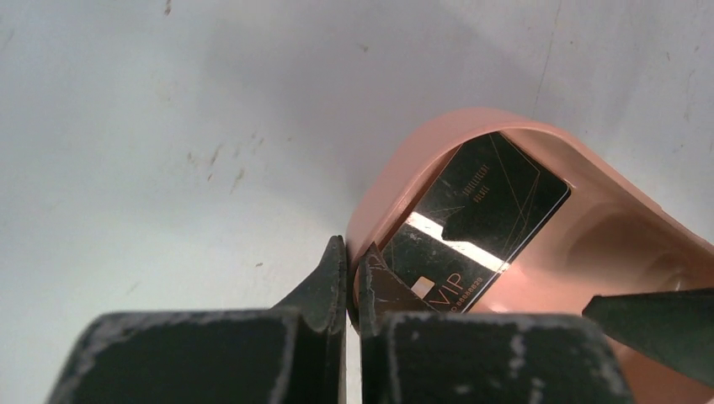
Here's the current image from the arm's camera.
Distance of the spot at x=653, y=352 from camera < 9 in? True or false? true
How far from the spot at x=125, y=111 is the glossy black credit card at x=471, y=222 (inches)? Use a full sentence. The 3D distance between the glossy black credit card at x=471, y=222 and the spot at x=125, y=111 comes to 6.0 in.
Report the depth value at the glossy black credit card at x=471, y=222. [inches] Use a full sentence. The distance from the camera to the glossy black credit card at x=471, y=222 comes out to 6.4 in.
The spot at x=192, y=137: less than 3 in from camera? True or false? false
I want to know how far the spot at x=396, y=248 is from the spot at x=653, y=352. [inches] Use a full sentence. A straight line from the spot at x=396, y=248 to the spot at x=653, y=352 would be 4.5 in long.
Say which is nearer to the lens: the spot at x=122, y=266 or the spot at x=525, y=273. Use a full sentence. Comparing the spot at x=122, y=266 and the spot at x=525, y=273, the smaller distance from the camera belongs to the spot at x=122, y=266.
